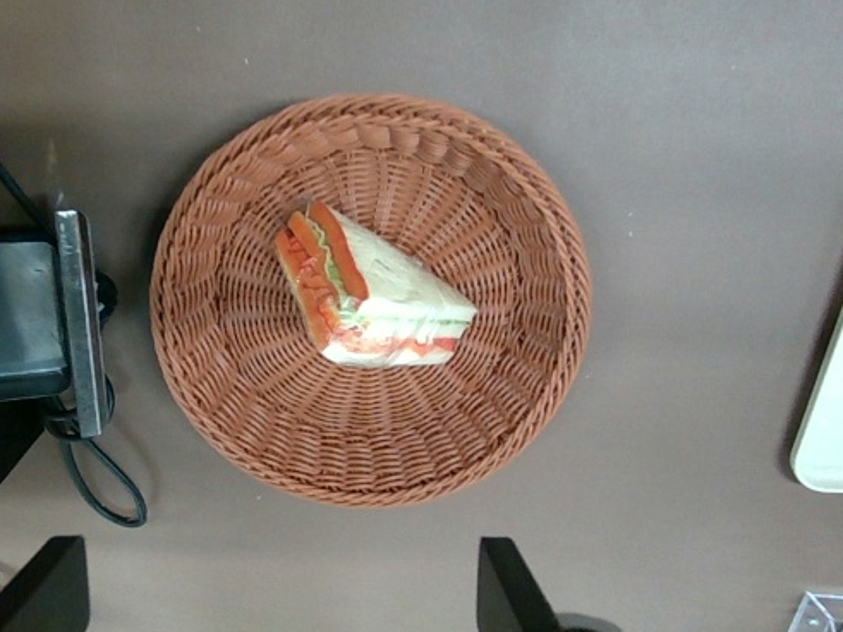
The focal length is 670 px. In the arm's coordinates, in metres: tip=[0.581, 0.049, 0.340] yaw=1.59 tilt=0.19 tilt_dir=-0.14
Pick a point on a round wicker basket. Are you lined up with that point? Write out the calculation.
Round wicker basket: at (234, 205)
Where the gripper would land: (326, 283)
Gap right in the picture: about -0.064 m
Gap up in the picture: about 0.032 m
Picture right, in the arm's axes = (cos(yaw), sin(yaw)) = (cos(1.59), sin(1.59)) = (-0.019, 1.000)
Picture up, in the arm's axes = (-sin(yaw), cos(yaw)) = (-1.000, -0.019)
Move = gap right * picture right + gap up * picture up = -0.064 * (-0.019, 1.000) + 0.032 * (-1.000, -0.019) = (-0.031, -0.065) m
New position = tip + move = (0.581, 0.049) + (-0.031, -0.065) = (0.550, -0.016) m
Length of the move = sqrt((-0.031)^2 + (-0.065)^2) = 0.072 m
Lined up (within 0.02 m)? 0.072 >= 0.02, so no
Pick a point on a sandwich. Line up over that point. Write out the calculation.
Sandwich: at (368, 296)
Where the gripper would land: (326, 283)
Gap right in the picture: about 0.023 m
Gap up in the picture: about 0.002 m
Picture right, in the arm's axes = (cos(yaw), sin(yaw)) = (cos(1.59), sin(1.59)) = (-0.019, 1.000)
Picture up, in the arm's axes = (-sin(yaw), cos(yaw)) = (-1.000, -0.019)
Move = gap right * picture right + gap up * picture up = 0.023 * (-0.019, 1.000) + 0.002 * (-1.000, -0.019) = (-0.002, 0.023) m
New position = tip + move = (0.581, 0.049) + (-0.002, 0.023) = (0.579, 0.072) m
Length of the move = sqrt((-0.002)^2 + 0.023^2) = 0.023 m
Lined up before the move (within 0.02 m)? 0.023 >= 0.02, so no
